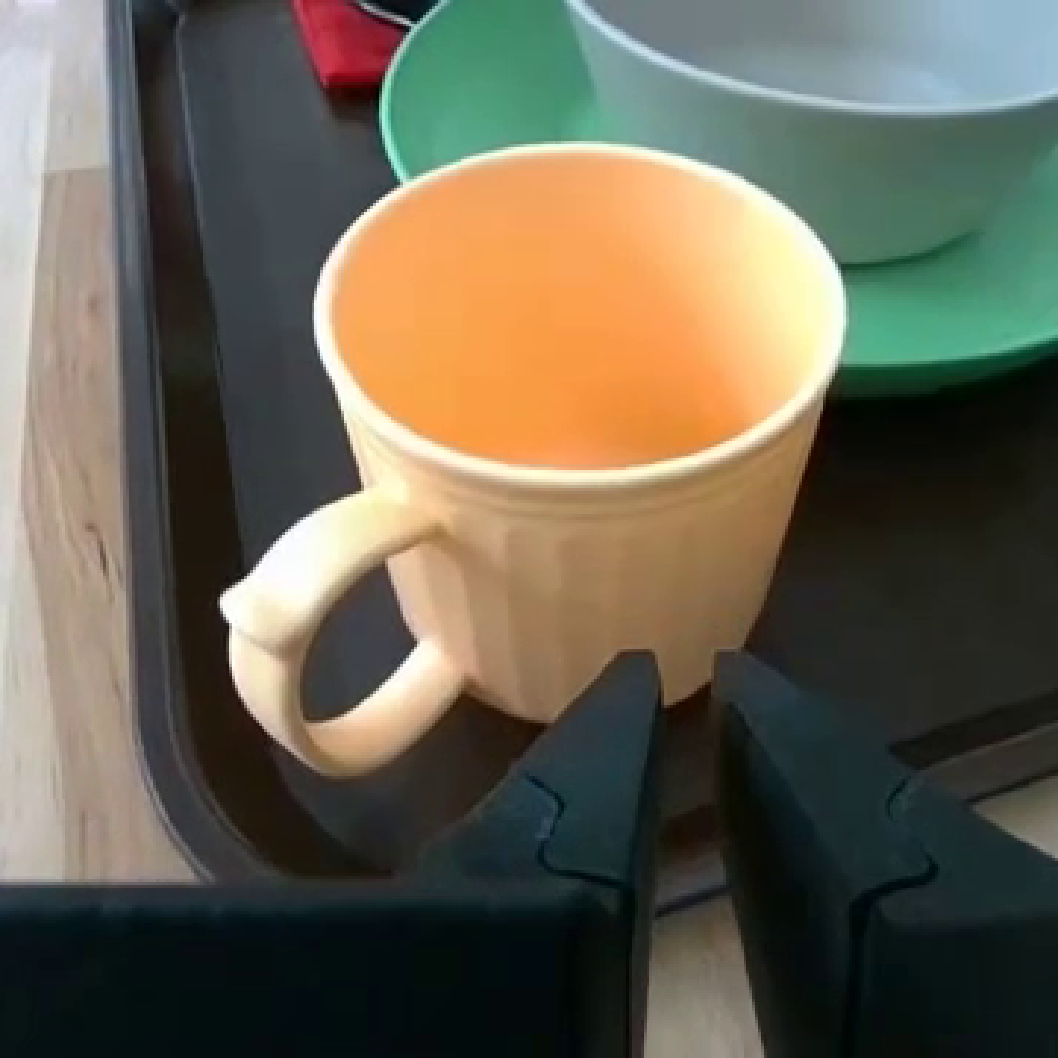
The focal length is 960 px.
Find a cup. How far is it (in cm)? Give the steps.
Position in the image: (580, 295)
Edges: (466, 690), (630, 147)
Apparent size = sqrt((630 - 466)^2 + (690 - 147)^2) = 567 px
Physical size: about 11.0 cm
Distance from the camera = focal length * physical size / apparent size = 960 * 11.0 / 567 = 18.6 cm
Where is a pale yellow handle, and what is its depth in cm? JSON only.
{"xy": [330, 548], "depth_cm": 13.9}
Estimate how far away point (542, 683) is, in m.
0.180
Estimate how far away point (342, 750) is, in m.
0.167
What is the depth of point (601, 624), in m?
0.162
